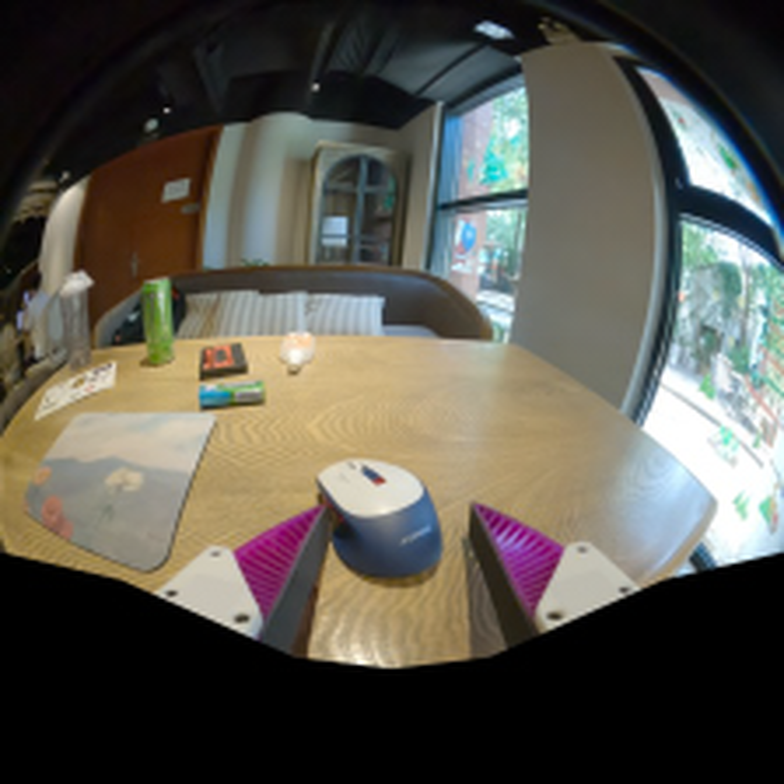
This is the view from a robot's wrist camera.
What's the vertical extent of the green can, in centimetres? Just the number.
14.8
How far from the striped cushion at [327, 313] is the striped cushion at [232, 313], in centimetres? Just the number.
42.9
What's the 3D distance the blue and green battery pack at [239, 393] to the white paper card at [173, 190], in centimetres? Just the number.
333.6
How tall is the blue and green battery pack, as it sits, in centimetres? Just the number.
2.1
